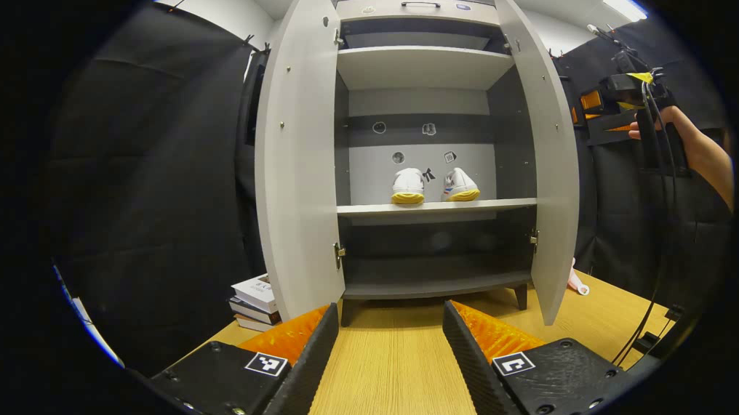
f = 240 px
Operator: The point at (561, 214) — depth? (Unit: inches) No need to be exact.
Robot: around 12 in
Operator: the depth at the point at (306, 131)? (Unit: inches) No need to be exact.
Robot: around 14 in
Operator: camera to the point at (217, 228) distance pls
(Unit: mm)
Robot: around 808 mm
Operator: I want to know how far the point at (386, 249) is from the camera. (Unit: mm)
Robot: around 758 mm
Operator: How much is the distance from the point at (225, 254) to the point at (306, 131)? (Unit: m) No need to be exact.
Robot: around 0.80 m
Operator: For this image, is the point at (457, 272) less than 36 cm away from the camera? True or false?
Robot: false
